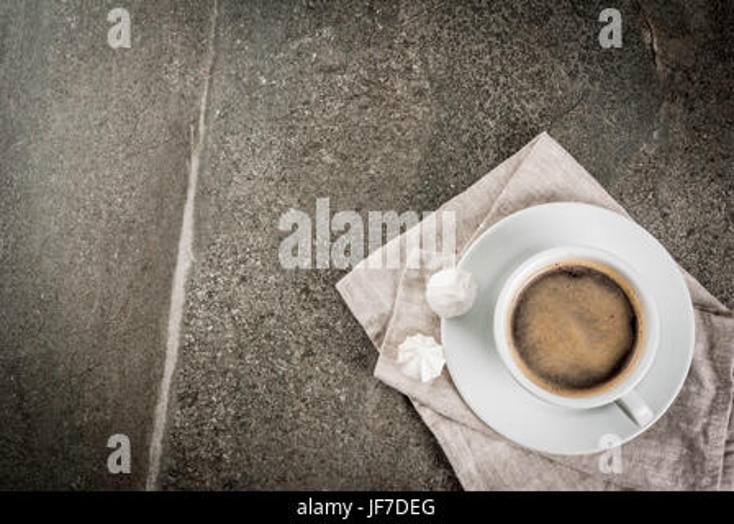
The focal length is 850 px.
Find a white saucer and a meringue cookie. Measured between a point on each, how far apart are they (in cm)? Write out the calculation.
White saucer: pixel (493, 374), depth ≈ 49.9 cm
Meringue cookie: pixel (421, 357), depth ≈ 50.9 cm
Difference in the image plane ≈ 4.3 cm
Depth difference = 50.9 − 49.9 = 1.0 cm
Total distance = √(difference in the image plane² + depth difference²) = √(4.3² + 1.0²) = 4.4 cm
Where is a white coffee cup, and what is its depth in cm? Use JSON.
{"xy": [644, 352], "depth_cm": 46.9}
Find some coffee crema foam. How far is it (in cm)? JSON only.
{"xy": [575, 328], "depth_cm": 49.0}
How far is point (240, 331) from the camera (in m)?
0.562
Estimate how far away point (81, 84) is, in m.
0.604
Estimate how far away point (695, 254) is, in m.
0.555
